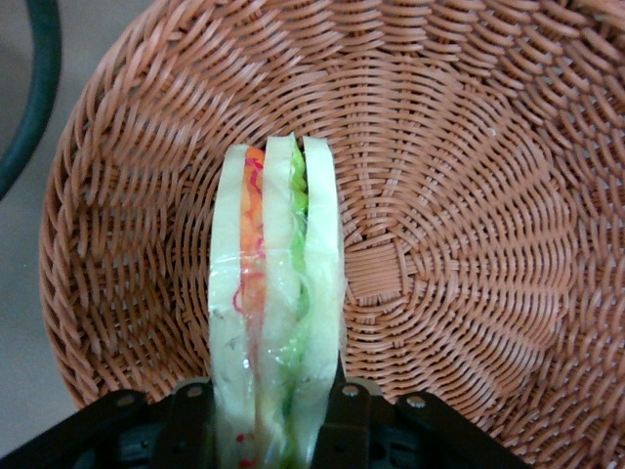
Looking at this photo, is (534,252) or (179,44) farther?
(534,252)

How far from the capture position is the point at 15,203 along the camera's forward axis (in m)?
0.21

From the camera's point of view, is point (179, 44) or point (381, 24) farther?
point (381, 24)

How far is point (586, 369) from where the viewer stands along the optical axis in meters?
0.19

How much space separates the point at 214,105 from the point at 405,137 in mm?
96

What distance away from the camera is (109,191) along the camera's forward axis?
16.9 cm

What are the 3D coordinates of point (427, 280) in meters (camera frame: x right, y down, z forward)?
(0.060, 0.022, 0.202)

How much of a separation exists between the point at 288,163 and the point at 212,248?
0.146ft

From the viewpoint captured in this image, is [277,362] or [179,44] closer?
[277,362]

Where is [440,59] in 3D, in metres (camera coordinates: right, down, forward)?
(0.062, -0.089, 0.186)

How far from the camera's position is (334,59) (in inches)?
7.37

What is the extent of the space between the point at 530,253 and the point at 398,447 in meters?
0.14

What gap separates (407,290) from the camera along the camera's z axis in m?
0.20

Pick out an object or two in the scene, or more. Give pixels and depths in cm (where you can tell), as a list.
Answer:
- clear-wrapped triangular sandwich (275, 304)
- round reddish-brown wicker basket (469, 195): 19.4 cm

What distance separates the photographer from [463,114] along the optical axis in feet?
0.62

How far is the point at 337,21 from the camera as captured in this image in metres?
0.17

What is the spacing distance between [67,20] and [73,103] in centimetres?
4.1

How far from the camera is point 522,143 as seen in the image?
0.624ft
